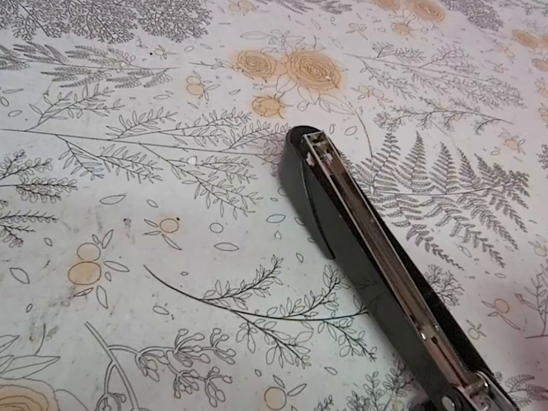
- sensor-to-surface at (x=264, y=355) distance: 0.197 m.
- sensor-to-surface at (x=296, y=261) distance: 0.229 m.
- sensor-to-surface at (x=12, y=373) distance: 0.174 m.
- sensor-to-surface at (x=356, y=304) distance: 0.221 m.
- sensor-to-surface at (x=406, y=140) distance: 0.307 m.
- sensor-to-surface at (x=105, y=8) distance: 0.315 m.
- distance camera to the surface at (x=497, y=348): 0.224 m.
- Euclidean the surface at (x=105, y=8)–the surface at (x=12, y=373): 0.228 m.
